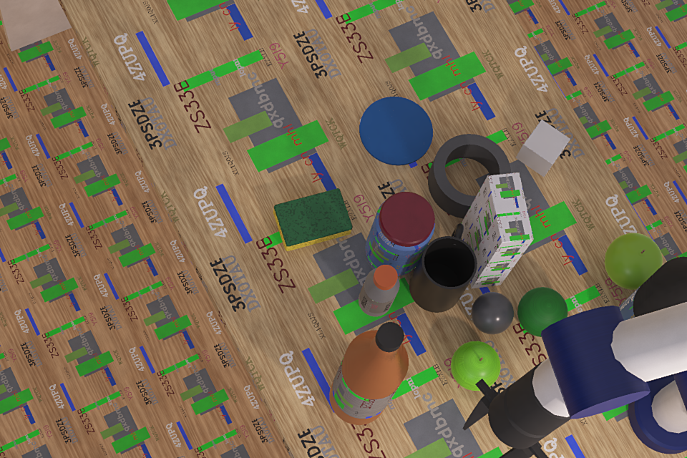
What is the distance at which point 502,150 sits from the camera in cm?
183.6

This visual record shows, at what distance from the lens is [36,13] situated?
108.71 inches

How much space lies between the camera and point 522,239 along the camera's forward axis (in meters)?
1.641

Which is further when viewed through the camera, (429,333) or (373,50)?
(373,50)

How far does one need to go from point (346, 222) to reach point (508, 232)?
253 millimetres

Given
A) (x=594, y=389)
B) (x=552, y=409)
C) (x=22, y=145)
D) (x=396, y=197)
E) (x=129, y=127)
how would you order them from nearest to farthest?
(x=594, y=389) → (x=552, y=409) → (x=396, y=197) → (x=129, y=127) → (x=22, y=145)

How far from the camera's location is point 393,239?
5.532ft

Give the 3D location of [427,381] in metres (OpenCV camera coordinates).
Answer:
(0.111, 0.202, 1.762)

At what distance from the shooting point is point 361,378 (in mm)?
1549

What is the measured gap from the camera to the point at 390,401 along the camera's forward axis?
1747 mm

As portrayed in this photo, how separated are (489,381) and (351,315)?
0.668 ft

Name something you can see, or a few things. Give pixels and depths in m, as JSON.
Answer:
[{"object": "jar", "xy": [400, 232], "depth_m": 1.689}, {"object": "box", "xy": [497, 228], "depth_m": 1.647}]

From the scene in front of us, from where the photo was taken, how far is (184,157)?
1833mm

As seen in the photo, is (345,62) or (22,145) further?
(22,145)

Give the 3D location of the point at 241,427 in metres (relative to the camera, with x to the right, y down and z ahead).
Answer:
(-0.201, 0.391, 2.628)

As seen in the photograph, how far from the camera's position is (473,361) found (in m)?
1.717

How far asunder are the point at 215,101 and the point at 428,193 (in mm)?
324

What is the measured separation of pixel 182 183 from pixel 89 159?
1018 millimetres
